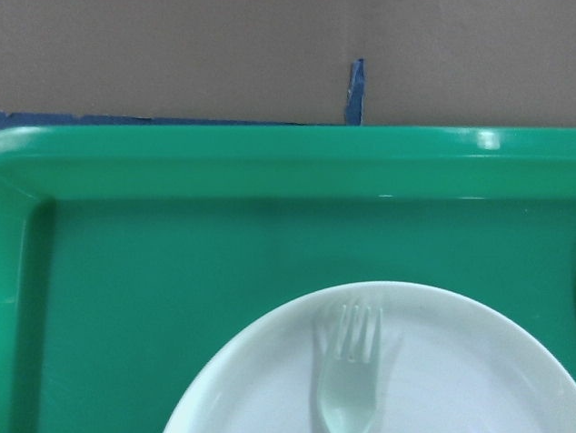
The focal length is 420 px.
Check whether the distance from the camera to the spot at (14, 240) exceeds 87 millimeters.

yes

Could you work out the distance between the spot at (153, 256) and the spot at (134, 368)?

50 millimeters

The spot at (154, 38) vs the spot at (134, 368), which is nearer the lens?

the spot at (134, 368)

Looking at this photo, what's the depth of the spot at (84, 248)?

195 millimeters

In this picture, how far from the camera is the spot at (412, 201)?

206 millimeters

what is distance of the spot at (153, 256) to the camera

196 millimeters

